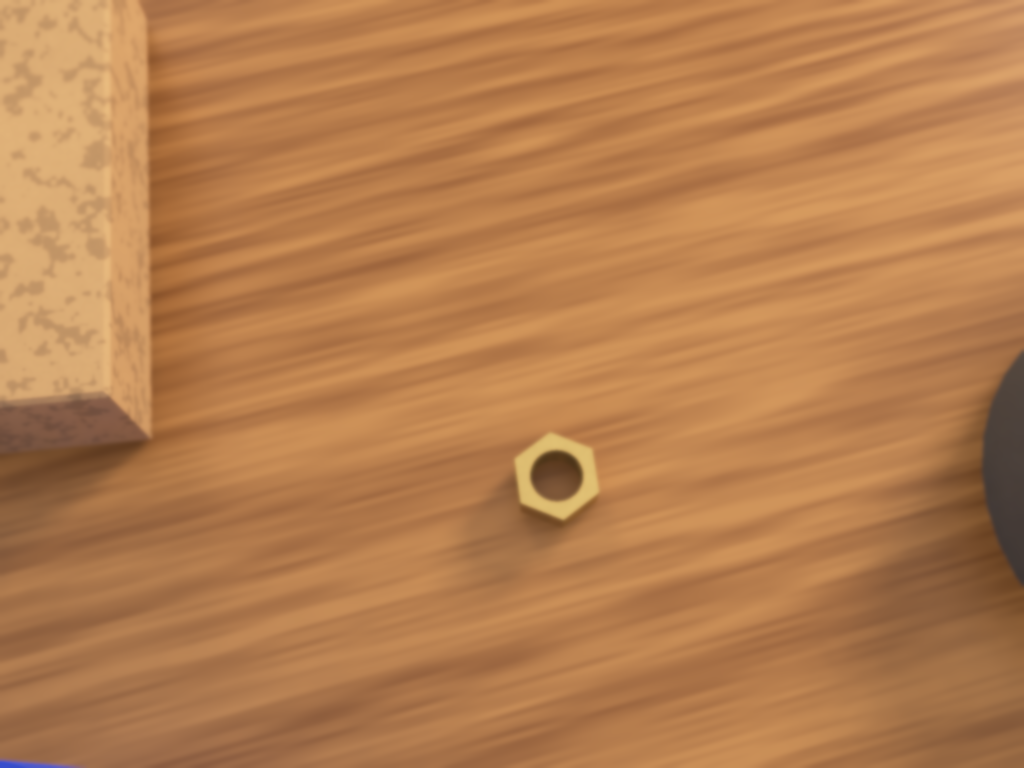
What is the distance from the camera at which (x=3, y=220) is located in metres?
0.20

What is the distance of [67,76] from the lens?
20.5 cm

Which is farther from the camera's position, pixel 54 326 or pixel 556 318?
pixel 556 318

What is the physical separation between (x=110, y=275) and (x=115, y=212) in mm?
13

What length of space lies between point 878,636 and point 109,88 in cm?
15.5

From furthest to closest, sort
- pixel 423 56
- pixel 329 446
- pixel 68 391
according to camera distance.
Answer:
pixel 423 56 → pixel 329 446 → pixel 68 391

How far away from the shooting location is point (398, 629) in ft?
0.66

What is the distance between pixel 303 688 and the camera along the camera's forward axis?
0.20 m

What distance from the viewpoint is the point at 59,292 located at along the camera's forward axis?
19.2 centimetres

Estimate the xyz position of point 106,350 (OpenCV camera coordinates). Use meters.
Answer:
(-0.062, -0.005, 0.190)

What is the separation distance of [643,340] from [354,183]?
2.37 inches

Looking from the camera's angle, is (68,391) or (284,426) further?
(284,426)

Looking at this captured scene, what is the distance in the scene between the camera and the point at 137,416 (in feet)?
0.66

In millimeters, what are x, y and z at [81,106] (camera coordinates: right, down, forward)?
(-71, -46, 203)

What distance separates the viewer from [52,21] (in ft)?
0.68

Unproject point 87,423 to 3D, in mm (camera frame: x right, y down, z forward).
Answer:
(-68, 6, 198)

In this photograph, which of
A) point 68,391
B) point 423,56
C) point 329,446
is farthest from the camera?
point 423,56

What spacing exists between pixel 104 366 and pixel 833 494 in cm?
11.9

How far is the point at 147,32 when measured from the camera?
236mm

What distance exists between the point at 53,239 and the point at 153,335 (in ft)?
0.09

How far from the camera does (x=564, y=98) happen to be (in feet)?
0.76

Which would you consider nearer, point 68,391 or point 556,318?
point 68,391

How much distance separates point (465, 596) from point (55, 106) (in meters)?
0.10
